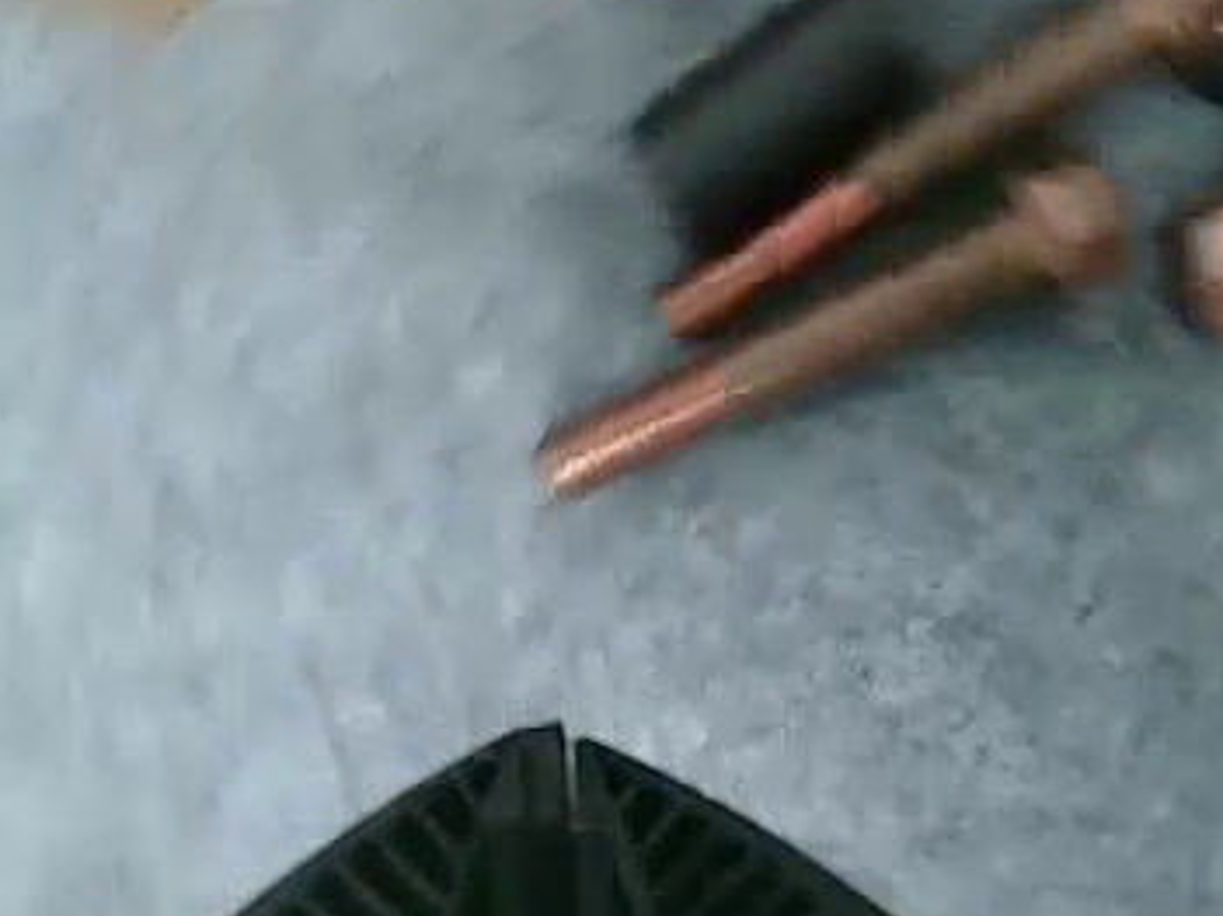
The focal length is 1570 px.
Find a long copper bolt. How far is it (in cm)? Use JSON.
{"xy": [1060, 235], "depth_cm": 17.9}
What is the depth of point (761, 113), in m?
0.185
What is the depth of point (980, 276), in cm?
18.6
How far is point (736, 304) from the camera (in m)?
0.196
